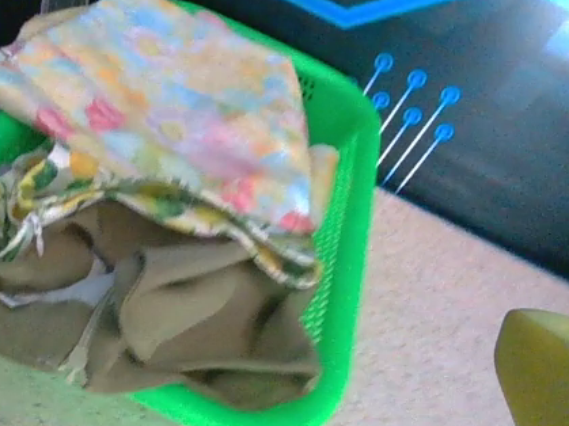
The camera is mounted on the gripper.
<question>What is the depth of the pastel patchwork skirt at (x=173, y=109) relative to the olive skirt at (x=186, y=305), as seen from the camera: farther or closer? Format: JSON</question>
<answer>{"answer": "farther"}</answer>
<question>Quick check: if the gripper pushes 34 centimetres straight ahead, do the fingertips stop short of the floral skirt at (x=23, y=204)? Format: JSON</question>
<answer>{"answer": false}</answer>
<question>Is the floral skirt at (x=23, y=204) on the right-hand or left-hand side of the pastel patchwork skirt at (x=173, y=109) in this picture? Format: JSON</question>
<answer>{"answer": "left"}</answer>
<question>With the gripper camera fixed, should the olive skirt at (x=186, y=305) be shifted right or left to centre it horizontally? Format: JSON</question>
<answer>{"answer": "right"}</answer>
